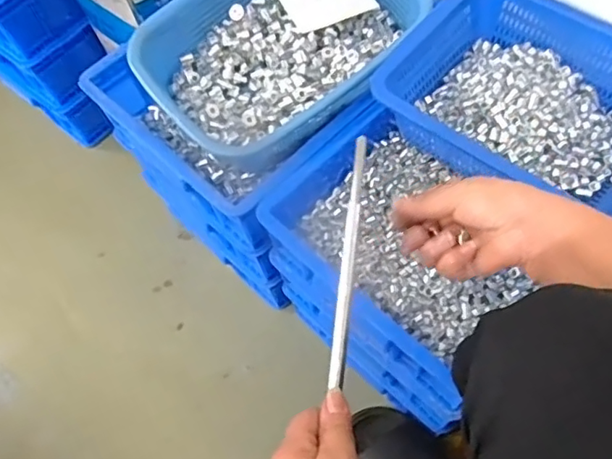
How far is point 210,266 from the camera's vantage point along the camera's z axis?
3.155 feet

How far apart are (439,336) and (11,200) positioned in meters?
0.825

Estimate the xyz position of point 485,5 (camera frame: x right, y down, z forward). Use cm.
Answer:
(21.4, -26.5, 67.2)

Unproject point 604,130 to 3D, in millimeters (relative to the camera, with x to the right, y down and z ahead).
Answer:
(341, -112, 627)

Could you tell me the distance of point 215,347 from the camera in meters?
0.872

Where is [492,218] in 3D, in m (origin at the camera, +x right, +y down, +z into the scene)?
(0.144, -0.008, 0.426)

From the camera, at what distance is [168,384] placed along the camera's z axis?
2.794ft

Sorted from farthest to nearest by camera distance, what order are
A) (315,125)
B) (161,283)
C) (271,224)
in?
(161,283) > (315,125) > (271,224)

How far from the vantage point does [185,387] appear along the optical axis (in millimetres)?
846

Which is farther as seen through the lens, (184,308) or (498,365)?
(184,308)

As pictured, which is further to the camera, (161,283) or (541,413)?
(161,283)

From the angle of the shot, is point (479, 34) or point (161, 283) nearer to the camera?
point (479, 34)

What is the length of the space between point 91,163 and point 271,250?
1.769 ft

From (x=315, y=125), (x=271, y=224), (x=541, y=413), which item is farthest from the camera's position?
(x=315, y=125)

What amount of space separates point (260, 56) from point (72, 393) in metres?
0.562

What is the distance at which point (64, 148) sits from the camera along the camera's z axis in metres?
1.109

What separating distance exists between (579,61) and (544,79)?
0.053 metres

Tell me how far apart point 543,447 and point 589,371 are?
0.177 feet

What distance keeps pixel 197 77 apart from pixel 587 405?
619 mm

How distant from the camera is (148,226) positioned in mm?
1011

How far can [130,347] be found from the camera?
88.8 cm

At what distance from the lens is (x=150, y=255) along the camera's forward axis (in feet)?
3.228

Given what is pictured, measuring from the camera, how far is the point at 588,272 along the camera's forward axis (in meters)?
0.386
